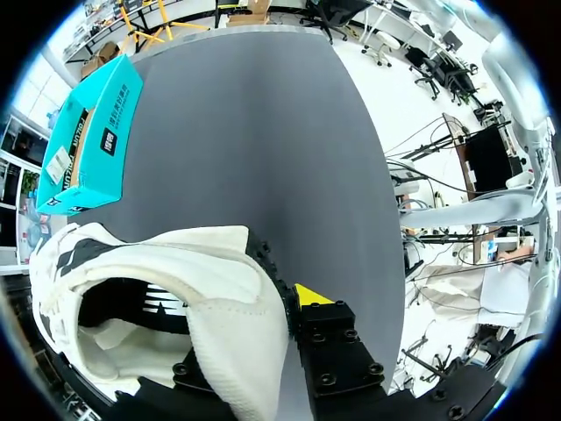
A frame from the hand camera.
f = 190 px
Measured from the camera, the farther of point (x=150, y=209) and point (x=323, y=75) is point (x=323, y=75).
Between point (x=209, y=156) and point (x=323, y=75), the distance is 41.4 centimeters.
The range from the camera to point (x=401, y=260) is 40.0 centimeters.
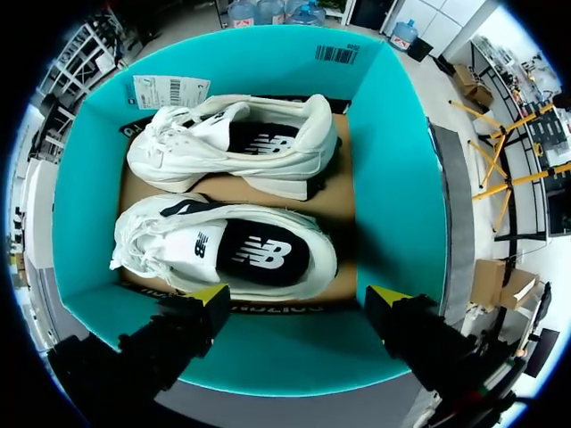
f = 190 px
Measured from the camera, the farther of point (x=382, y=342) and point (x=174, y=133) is point (x=174, y=133).
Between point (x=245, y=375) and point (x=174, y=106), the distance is 27.0 centimeters.
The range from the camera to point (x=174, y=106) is 15.4 centimeters.
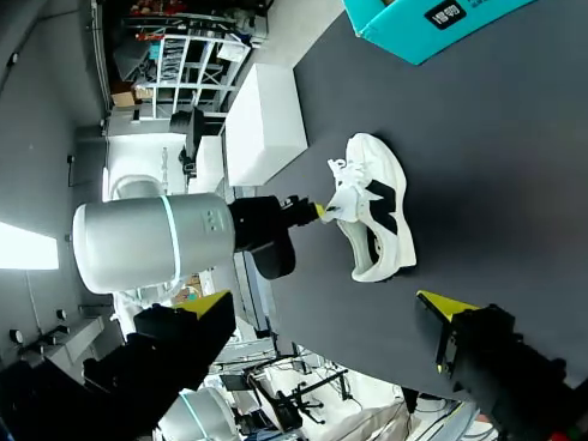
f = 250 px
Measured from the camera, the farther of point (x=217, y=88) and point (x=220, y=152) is point (x=217, y=88).
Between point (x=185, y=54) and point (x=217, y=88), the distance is 112.1 centimeters.
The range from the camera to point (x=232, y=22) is 252.3 centimeters.
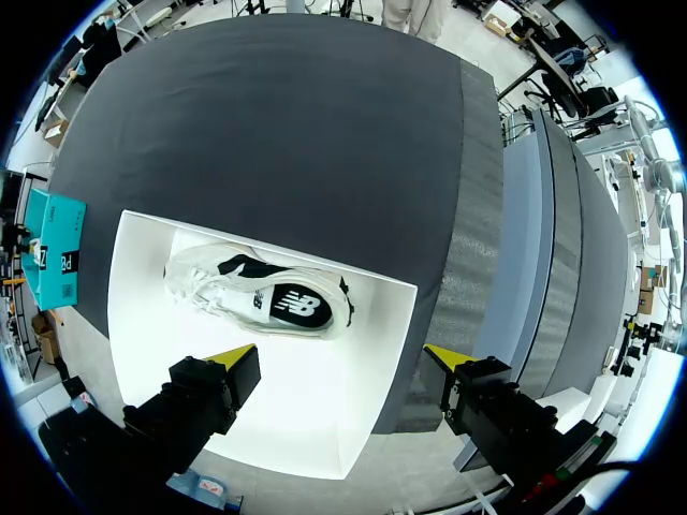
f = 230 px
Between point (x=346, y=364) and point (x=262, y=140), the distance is 41.1 centimeters.
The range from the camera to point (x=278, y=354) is 34.2 centimeters.
